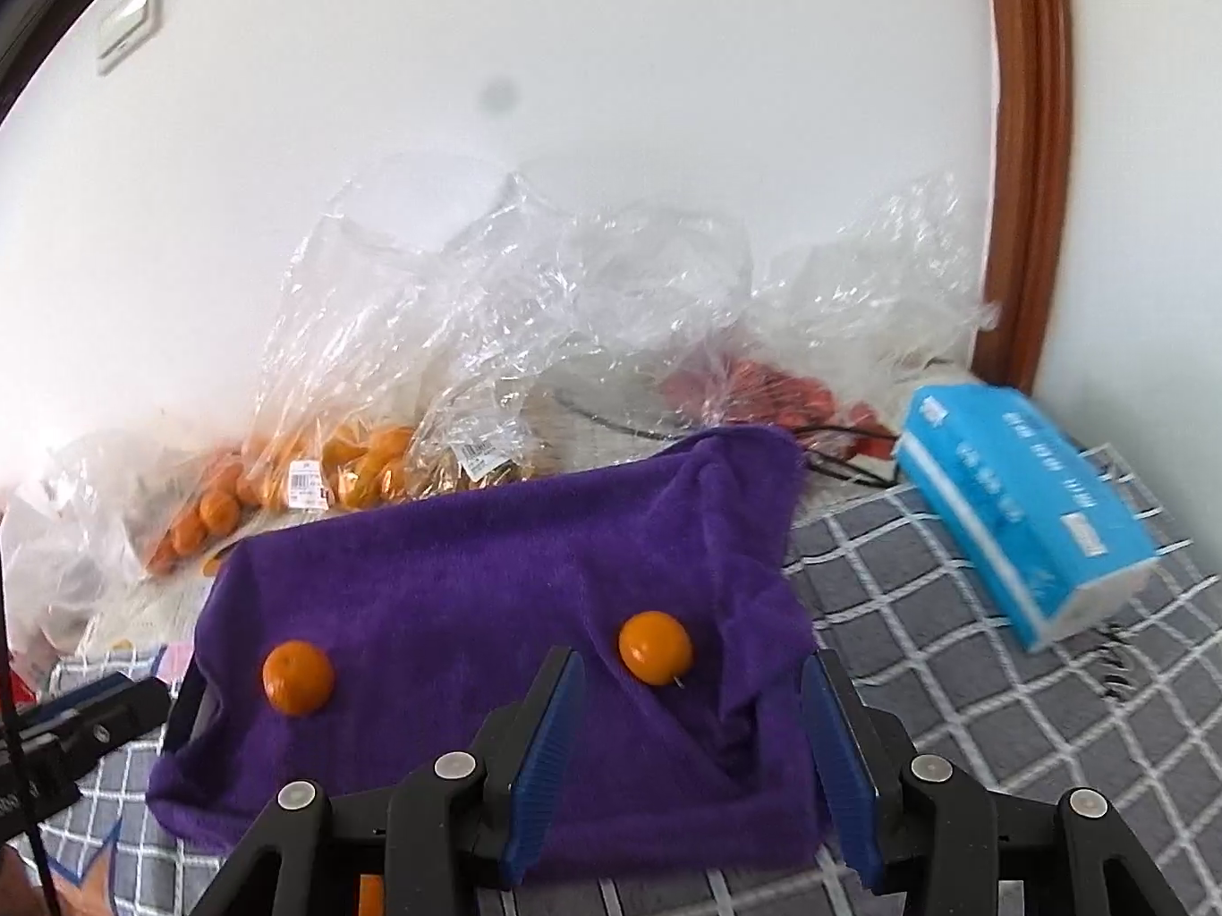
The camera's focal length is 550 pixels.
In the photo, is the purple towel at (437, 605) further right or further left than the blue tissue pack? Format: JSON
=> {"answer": "left"}
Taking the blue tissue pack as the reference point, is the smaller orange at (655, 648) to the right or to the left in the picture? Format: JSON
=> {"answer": "left"}
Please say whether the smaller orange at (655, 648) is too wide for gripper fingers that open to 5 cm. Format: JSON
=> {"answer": false}
